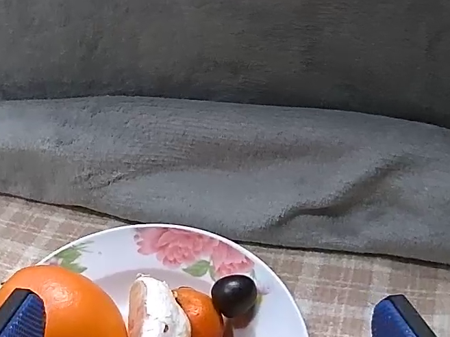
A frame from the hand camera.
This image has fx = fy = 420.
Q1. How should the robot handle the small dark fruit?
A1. Grip it gently from both sides so that it isn't crushed and doesn't slip away.

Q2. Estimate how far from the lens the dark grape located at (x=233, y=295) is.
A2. 8.3 in

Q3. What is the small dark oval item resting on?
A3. It is on a white plate with a floral pattern.

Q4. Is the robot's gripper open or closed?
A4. Open

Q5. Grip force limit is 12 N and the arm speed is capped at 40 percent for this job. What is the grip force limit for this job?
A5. 12 N

